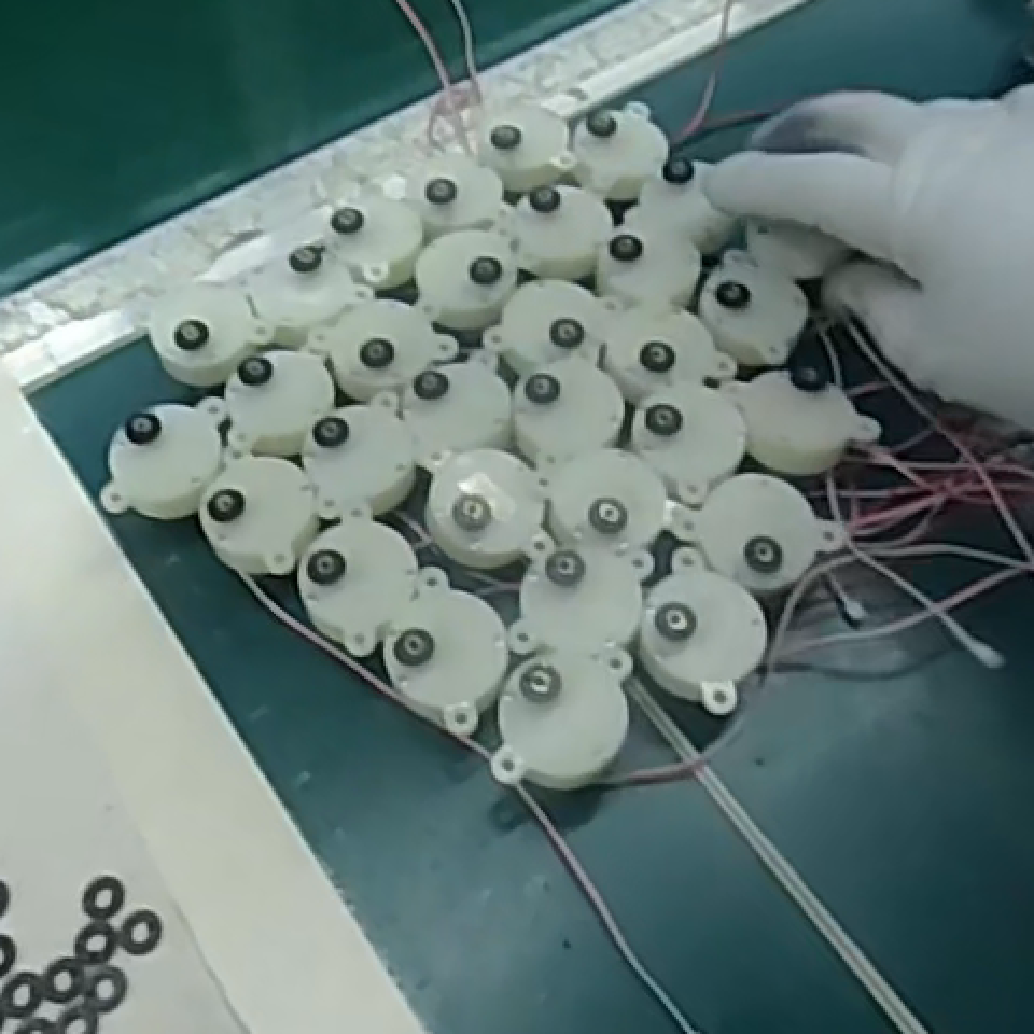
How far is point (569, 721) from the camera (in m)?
0.310
